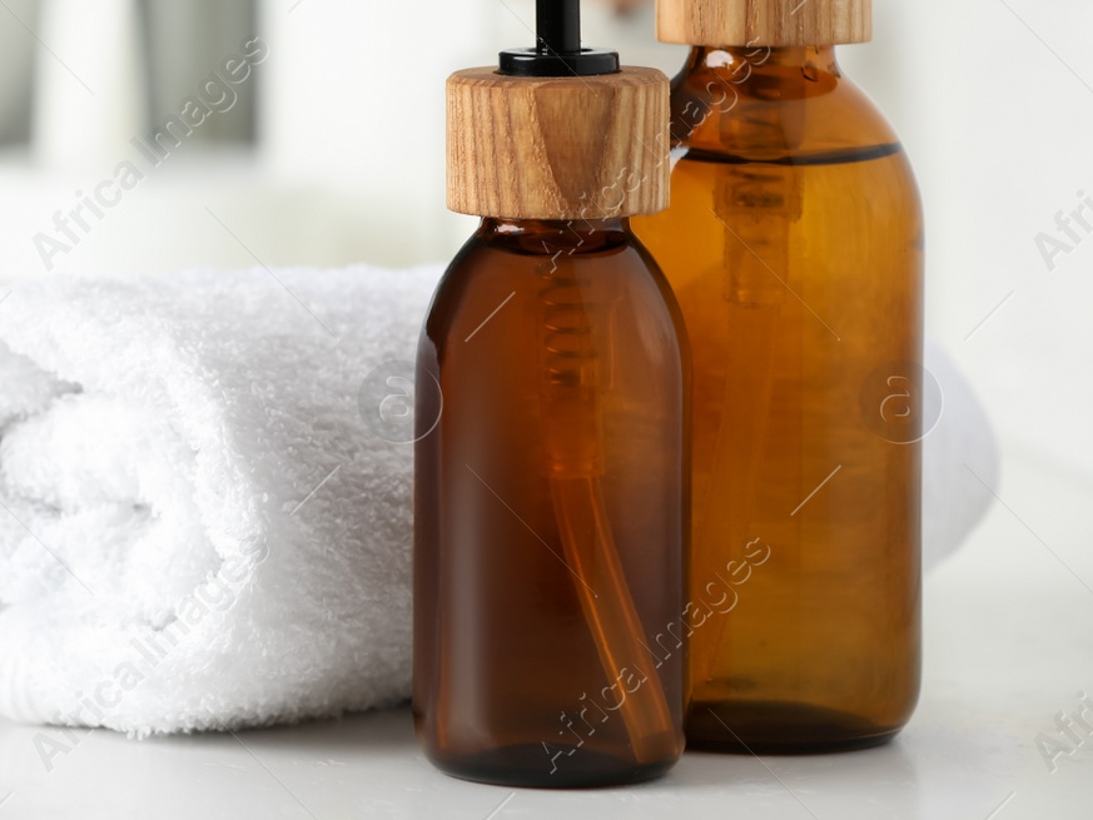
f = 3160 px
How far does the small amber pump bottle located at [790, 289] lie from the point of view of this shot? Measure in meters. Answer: Roughly 0.591 m.
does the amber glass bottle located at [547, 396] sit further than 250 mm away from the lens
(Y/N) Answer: Y
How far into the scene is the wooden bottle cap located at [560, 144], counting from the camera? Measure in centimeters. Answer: I'd say 55.5 cm.
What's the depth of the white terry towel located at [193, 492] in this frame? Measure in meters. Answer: It's roughly 0.603 m from the lens.
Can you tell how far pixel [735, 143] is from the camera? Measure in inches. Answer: The depth is 23.4 in.
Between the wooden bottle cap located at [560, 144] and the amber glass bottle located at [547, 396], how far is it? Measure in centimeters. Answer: About 4.6 cm, straight-line.
